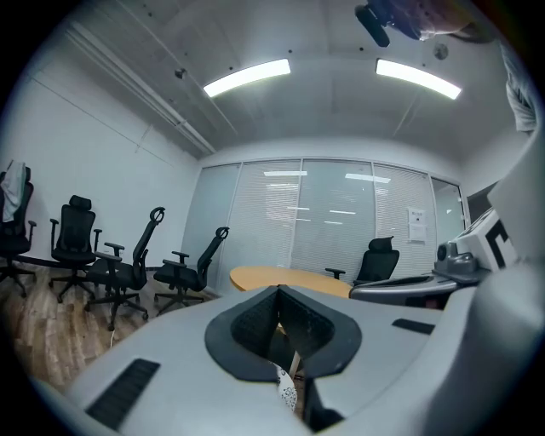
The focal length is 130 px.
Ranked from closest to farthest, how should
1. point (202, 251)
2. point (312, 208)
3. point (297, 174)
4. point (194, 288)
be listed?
1. point (194, 288)
2. point (312, 208)
3. point (297, 174)
4. point (202, 251)

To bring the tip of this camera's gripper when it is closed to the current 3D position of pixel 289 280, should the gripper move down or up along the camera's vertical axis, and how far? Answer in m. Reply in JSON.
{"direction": "down", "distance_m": 0.413}

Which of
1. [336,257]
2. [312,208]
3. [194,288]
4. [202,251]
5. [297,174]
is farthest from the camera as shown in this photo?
[202,251]

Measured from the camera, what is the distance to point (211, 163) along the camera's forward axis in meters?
2.389

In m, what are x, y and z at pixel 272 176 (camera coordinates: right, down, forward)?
(-0.027, -0.665, 1.916)

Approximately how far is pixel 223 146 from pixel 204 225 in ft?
5.516

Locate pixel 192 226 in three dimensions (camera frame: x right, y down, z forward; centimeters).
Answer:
(-155.9, 11.8, 217.9)

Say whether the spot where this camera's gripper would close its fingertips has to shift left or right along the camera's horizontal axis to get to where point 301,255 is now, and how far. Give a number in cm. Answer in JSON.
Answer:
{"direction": "right", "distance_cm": 33.0}

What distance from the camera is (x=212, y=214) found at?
2.091 m

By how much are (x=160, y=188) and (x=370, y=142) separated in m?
3.608

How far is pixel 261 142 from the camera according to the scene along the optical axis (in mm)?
2135

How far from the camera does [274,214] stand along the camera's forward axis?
5.835 feet

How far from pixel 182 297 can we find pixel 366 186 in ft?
8.632

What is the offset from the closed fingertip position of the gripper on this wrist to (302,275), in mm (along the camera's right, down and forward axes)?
(266, 493, 1076)

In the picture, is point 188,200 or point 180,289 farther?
point 188,200

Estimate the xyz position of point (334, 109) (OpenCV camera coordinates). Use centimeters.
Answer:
(109.3, -203.4, 180.0)

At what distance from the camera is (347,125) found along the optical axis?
68.55 inches

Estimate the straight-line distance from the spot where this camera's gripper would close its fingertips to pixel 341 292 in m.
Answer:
0.866

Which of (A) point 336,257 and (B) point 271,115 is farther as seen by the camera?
(B) point 271,115

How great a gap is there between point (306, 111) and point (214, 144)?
208.0 centimetres

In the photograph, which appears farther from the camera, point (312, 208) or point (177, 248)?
point (177, 248)

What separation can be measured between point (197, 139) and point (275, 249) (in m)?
2.482

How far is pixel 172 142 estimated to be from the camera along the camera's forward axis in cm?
187.4

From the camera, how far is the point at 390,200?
135.7 centimetres

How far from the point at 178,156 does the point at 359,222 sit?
3.298 metres

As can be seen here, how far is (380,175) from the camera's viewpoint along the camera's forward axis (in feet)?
4.773

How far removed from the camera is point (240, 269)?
1.039 metres
